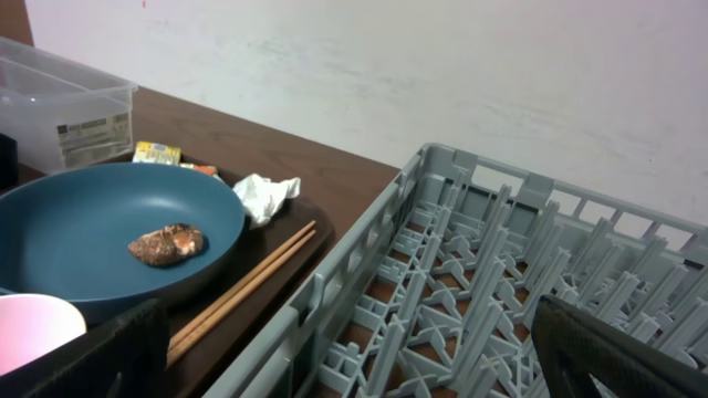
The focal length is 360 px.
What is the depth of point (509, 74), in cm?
51.8
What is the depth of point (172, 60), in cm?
71.7
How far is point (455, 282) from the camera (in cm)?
38.0
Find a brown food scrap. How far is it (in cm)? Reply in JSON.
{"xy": [170, 243], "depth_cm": 32.4}
